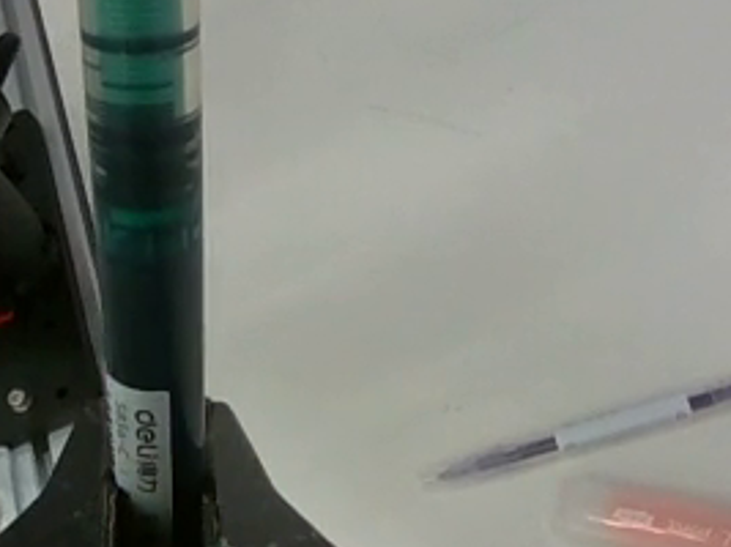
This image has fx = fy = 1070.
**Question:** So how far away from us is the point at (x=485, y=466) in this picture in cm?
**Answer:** 41.8 cm

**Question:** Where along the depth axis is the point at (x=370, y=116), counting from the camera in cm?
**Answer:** 52.2 cm

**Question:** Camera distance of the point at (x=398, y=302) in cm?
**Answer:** 46.5 cm

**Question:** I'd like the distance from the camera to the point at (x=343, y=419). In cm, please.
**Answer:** 44.2 cm

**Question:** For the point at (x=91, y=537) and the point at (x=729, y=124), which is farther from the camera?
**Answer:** the point at (x=729, y=124)

